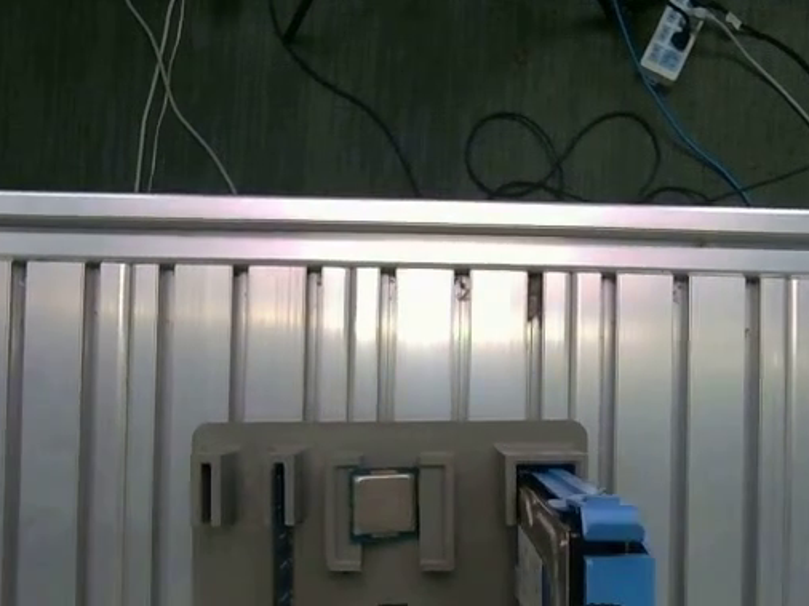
**Question:** Does the small square processor chip come in narrower than 0.56 inches?
**Answer:** no

**Question:** In terms of the image's left and right, which way does the disk go to reach the small square processor chip?
**Answer:** left

**Question:** If the gripper picked up the small square processor chip, would it bring it closer to the camera or farther from the camera to place it at the disk?
**Answer:** closer

